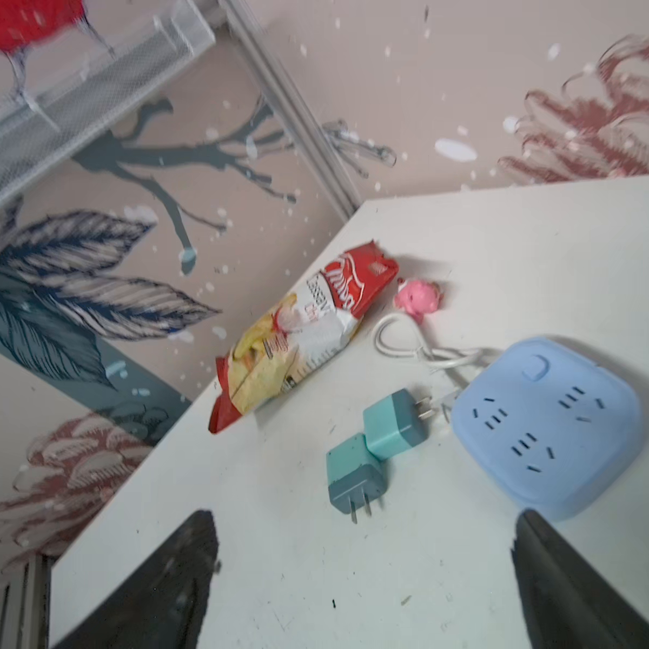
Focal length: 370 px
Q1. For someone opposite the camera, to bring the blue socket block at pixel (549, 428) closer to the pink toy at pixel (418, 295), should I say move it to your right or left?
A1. right

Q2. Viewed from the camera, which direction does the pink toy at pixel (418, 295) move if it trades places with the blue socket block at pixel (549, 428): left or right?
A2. right

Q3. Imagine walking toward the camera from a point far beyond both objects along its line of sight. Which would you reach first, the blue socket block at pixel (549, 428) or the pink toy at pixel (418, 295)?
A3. the pink toy

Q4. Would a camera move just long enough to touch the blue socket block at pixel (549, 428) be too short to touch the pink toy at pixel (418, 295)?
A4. yes

